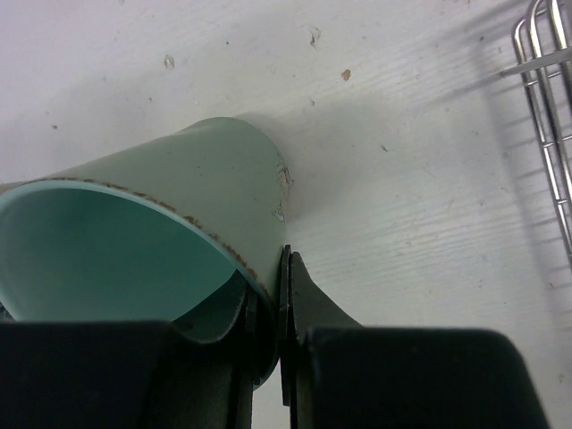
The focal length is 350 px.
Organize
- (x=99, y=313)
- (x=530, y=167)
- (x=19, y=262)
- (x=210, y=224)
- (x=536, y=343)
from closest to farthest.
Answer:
(x=210, y=224) → (x=19, y=262) → (x=99, y=313) → (x=530, y=167) → (x=536, y=343)

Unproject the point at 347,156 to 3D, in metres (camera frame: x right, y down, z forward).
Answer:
(0.033, -0.036, 0.208)

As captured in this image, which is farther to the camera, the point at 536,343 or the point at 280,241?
the point at 536,343

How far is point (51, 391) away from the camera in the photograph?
3.4 centimetres

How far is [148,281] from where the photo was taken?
16.4 centimetres

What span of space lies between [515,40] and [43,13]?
0.278 meters

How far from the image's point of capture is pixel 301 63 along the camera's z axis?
198mm

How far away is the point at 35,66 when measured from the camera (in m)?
0.229

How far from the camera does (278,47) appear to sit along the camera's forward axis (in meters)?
0.198

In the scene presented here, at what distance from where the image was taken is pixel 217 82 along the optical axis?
0.210m

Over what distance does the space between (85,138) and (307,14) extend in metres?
0.167

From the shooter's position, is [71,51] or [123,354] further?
[71,51]

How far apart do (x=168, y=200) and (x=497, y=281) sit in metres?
0.202

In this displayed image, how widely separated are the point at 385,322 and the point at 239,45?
0.645 ft

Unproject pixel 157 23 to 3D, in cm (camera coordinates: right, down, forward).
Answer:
(-8.0, -11.6, 20.7)

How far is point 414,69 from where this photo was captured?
189mm

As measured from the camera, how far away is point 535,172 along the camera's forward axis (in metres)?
0.191

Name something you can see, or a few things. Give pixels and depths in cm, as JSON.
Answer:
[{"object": "cup", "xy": [215, 179], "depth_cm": 12.2}]
